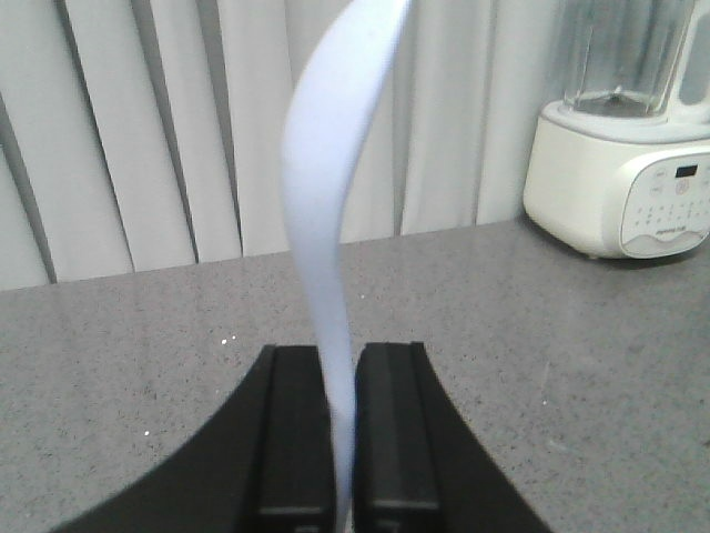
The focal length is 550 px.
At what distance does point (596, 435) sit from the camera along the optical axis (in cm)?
47.9

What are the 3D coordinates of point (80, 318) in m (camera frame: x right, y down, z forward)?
(-0.307, 0.089, 0.650)

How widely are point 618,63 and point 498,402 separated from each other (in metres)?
0.457

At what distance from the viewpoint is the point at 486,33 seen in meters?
0.741

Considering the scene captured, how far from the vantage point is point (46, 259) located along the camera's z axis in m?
0.713

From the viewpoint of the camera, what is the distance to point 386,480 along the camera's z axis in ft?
0.250

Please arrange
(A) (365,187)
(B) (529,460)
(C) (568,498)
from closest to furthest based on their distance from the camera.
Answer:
1. (C) (568,498)
2. (B) (529,460)
3. (A) (365,187)

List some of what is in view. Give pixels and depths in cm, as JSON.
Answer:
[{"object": "spoon", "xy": [327, 200], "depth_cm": 8.2}]

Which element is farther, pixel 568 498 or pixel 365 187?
pixel 365 187

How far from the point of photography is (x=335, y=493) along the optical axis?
7.5 centimetres

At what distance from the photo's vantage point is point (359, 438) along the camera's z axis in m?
0.088

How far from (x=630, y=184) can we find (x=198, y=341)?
53.1 cm

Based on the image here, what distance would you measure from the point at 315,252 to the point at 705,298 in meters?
0.723

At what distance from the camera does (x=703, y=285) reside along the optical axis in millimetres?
680

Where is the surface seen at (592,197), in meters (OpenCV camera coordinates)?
(0.313, -0.056, 0.685)

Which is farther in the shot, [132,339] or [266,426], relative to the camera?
[132,339]

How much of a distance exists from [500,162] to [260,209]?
356mm

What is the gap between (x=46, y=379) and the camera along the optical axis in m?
0.557
